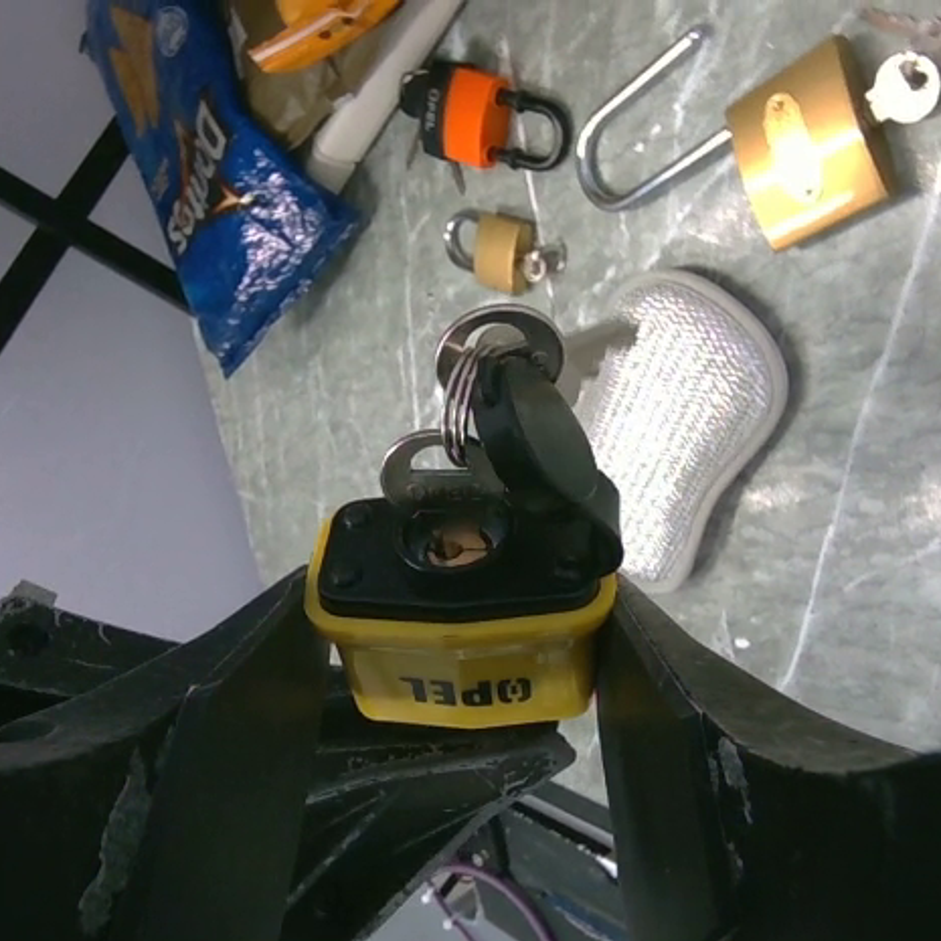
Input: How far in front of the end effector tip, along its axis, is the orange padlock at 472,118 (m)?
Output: 0.296 meters more.
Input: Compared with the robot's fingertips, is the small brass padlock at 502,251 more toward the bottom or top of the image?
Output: The small brass padlock at 502,251 is nearer the top of the image than the robot's fingertips.
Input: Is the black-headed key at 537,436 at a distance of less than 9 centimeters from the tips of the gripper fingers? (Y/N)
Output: Y
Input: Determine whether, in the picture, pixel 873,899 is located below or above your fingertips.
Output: Pixel 873,899 appears below the fingertips in the picture.
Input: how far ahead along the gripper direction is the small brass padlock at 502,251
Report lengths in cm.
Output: Estimated 26.5 centimeters.
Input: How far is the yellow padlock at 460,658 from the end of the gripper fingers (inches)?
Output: It measures 1.1 inches.
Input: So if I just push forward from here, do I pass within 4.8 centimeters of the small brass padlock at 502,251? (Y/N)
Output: N
